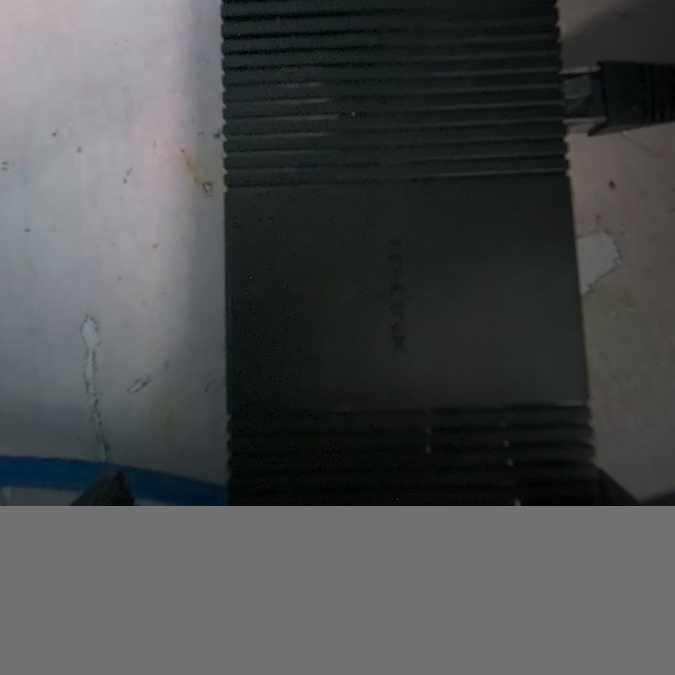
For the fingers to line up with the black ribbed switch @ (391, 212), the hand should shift 0.9 centimetres to the right.
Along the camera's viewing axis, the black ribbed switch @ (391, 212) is 8.7 centimetres out.
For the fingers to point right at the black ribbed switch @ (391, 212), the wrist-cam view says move up.
